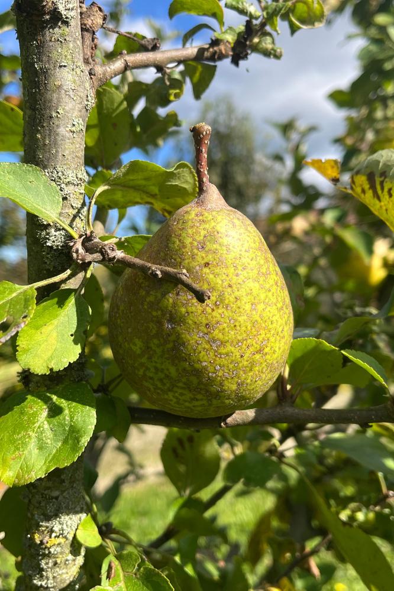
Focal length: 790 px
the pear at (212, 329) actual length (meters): 0.10
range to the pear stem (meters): 0.30
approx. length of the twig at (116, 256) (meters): 0.05
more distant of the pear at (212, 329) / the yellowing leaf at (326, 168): yellowing leaf
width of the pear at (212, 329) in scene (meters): 0.06
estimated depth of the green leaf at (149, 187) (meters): 0.31
